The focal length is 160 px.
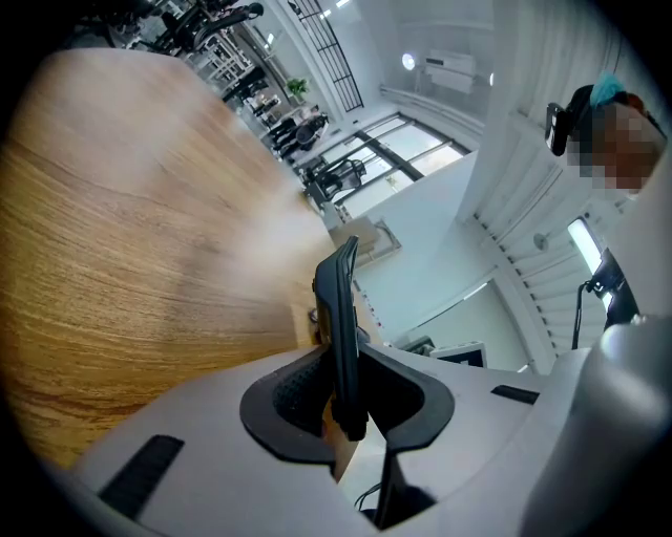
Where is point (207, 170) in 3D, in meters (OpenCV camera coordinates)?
(-0.199, -0.144, 0.175)

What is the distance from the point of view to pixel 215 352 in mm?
92

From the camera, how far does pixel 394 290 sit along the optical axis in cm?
255.8

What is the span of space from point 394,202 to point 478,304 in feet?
8.015

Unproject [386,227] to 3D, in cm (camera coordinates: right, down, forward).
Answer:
(87.2, -73.8, 288.3)

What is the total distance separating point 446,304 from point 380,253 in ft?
4.580

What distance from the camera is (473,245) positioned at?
2.273 metres

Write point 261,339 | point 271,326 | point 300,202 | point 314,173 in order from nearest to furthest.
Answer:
1. point 261,339
2. point 271,326
3. point 300,202
4. point 314,173

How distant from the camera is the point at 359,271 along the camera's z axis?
2806 mm

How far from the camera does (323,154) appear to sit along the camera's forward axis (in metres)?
4.514

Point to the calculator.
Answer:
(338, 316)

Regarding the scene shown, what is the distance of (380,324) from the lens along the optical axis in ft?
8.135

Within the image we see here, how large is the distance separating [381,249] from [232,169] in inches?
104.51

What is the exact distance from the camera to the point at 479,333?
80.72 inches

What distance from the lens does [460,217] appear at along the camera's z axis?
2371 millimetres

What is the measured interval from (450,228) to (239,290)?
10.499 ft

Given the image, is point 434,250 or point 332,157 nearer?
point 434,250

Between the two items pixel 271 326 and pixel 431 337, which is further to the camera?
pixel 431 337
